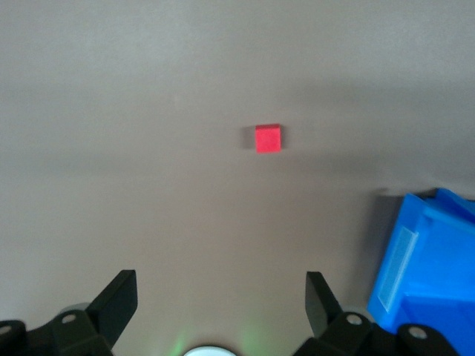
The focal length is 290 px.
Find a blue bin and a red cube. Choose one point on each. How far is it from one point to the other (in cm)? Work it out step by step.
Blue bin: at (424, 285), depth ≈ 51.2 cm
Red cube: at (268, 133), depth ≈ 39.5 cm
Offset in the image plane ≈ 38.8 cm
Depth offset = 51.2 - 39.5 = 11.7 cm
Straight-line distance = √(offset in the image plane² + depth offset²) = √(38.8² + 11.7²) = 40.5 cm
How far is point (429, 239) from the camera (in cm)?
47.6
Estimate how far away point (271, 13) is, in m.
0.358
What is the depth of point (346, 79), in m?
0.384
